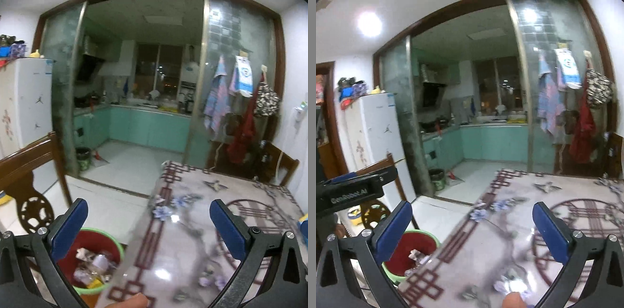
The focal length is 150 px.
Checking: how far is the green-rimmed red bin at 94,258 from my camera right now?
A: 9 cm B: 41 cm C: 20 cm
B

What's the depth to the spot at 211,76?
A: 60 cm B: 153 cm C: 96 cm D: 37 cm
C

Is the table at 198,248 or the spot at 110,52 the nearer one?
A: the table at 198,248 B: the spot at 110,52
A

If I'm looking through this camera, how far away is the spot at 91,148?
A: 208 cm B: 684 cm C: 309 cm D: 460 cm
A

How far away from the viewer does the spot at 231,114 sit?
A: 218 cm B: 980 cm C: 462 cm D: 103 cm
D

